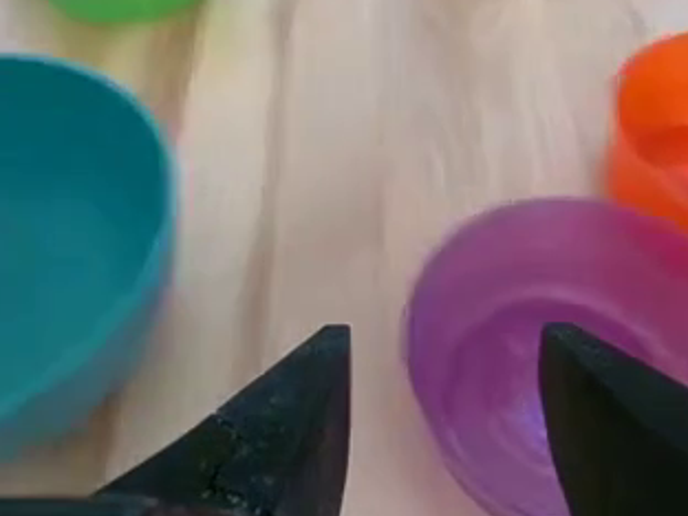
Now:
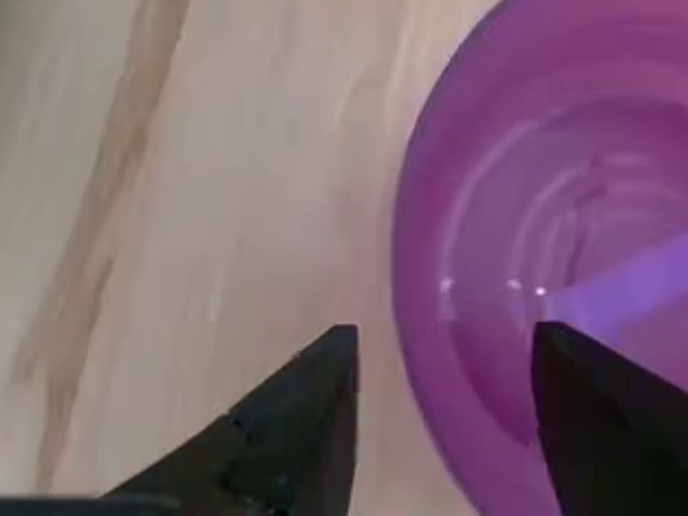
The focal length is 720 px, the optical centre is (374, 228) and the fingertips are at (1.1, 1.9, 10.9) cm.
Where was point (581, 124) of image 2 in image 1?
[497, 317]
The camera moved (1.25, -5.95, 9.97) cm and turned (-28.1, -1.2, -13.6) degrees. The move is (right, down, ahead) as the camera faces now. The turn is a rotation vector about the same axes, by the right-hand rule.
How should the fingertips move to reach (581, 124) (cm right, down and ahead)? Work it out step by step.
In image 1: (497, 317)
Lens distortion: small
Without the rotation = (497, 317) rotated by (28.1, 1.2, 13.6) degrees = (538, -15)
Shift in y = -15 - 124 = -139 px
Pixels from centre = -15 - 228 = -243 px
Depth = (focal length · move down - pixels from centre · move ahead) / shift = (720 · (-5.95) - (-243) · 9.97) / (-139) = (-4284 - (-2422.71)) / (-139) = -1861.29 / (-139) = 13.4 cm
Right of the camera = (x - centre x) · depth / focal length = (581 - 374) · 13.4 / 720 = 3.9 cm
Down from the camera = (y - centre y) · depth / focal length = (124 - 228) · 13.4 / 720 = -1.9 cm
From the fingertips = (right, down, depth) - fingertips = (3.9, -1.9, 13.4) - (1.1, 1.9, 10.9) = (2.8, -3.8, 2.5) cm
Between the fingers? no
